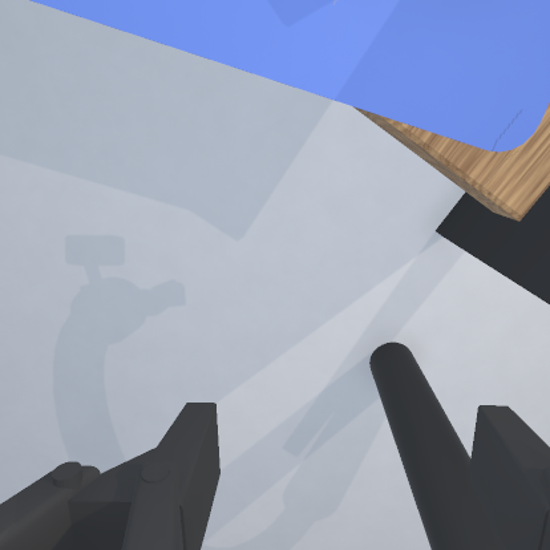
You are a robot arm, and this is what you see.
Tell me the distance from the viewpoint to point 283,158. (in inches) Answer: 31.0 inches.
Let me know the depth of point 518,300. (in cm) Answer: 84.5 centimeters.
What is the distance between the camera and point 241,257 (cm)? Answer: 84.3 centimeters.
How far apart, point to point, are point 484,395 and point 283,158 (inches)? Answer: 25.0 inches.
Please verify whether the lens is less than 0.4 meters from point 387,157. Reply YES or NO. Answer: NO.
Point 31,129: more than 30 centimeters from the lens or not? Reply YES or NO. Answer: YES.
